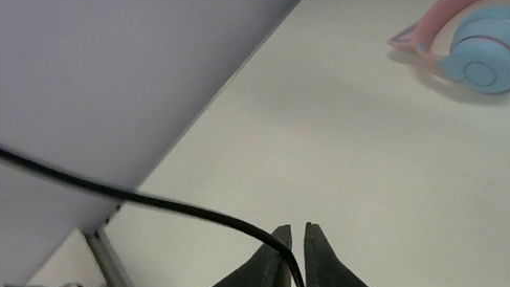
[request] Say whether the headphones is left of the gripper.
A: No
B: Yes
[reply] A
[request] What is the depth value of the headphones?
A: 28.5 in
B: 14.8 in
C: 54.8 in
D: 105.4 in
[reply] B
